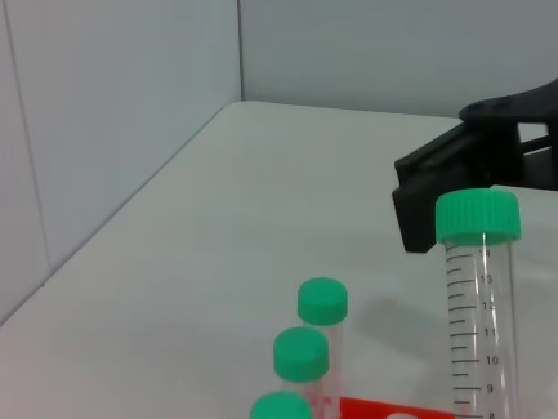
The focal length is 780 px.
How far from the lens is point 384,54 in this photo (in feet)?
2.590

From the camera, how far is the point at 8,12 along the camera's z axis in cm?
45.8

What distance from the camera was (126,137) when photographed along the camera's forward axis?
61.5cm

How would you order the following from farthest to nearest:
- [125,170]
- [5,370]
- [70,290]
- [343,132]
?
[343,132] > [125,170] > [70,290] > [5,370]

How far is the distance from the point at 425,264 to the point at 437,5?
0.316 metres

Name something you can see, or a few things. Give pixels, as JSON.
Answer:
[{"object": "test tube", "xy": [476, 357]}]

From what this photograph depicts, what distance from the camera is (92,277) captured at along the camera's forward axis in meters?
0.537

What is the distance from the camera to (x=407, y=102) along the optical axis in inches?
31.76

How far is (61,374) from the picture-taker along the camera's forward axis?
1.481ft

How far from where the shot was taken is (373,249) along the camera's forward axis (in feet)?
1.864

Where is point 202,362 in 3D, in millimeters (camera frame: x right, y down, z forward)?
(-44, 89, 458)

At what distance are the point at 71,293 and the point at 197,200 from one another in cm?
14.7

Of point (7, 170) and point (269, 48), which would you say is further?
point (269, 48)

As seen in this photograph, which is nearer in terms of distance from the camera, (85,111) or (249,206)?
(85,111)

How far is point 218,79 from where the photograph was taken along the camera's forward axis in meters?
0.784

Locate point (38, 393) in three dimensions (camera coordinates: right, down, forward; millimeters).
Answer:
(-131, 100, 438)

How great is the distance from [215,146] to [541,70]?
324mm

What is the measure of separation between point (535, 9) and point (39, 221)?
49.0 centimetres
